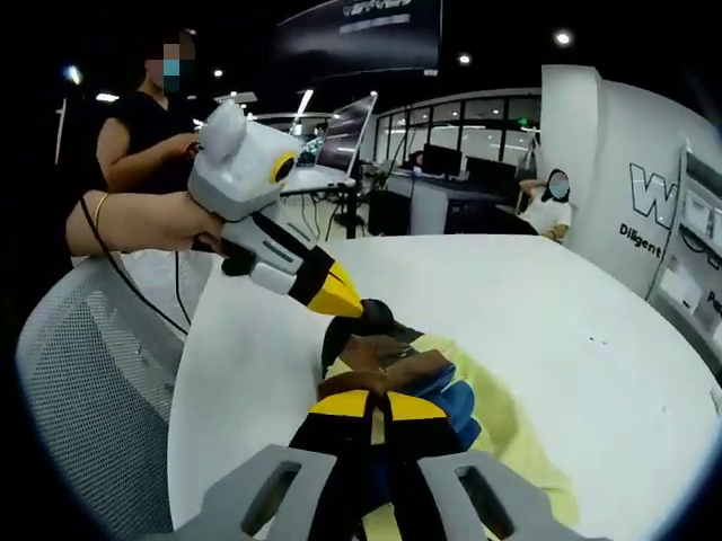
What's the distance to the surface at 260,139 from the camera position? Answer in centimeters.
12.9 centimeters

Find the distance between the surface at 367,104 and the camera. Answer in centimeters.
48.7 centimeters

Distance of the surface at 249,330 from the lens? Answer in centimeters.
26.8 centimeters

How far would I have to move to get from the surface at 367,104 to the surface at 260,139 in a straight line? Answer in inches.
20.1 inches

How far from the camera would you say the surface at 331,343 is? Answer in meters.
0.199 meters

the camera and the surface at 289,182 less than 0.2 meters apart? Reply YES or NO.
NO

